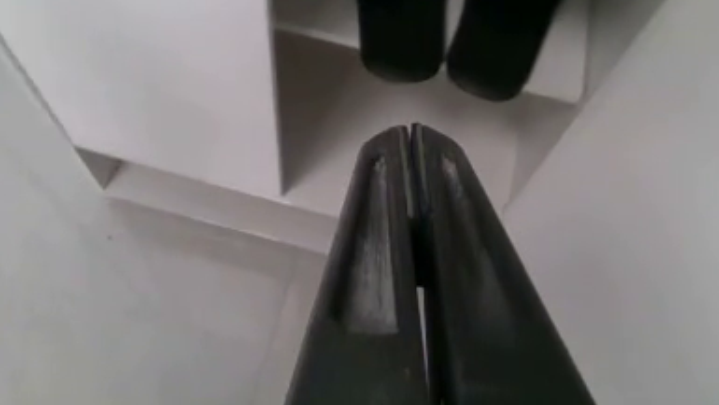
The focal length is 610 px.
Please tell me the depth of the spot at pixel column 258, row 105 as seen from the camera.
About 0.630 meters
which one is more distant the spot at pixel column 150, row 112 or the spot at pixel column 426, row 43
The spot at pixel column 150, row 112
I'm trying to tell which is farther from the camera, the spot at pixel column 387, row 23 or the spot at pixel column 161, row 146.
The spot at pixel column 161, row 146
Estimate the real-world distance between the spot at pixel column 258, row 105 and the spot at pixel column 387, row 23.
About 0.182 meters
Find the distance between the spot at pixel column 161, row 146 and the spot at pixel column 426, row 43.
About 0.389 meters
